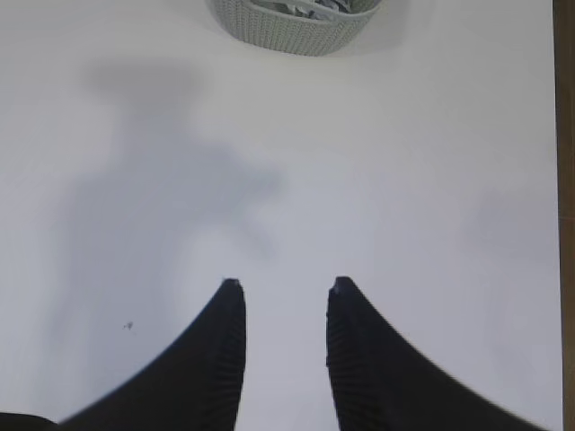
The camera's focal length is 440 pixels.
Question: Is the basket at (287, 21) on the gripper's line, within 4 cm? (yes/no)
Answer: No.

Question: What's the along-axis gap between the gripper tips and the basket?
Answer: 28.4 cm.

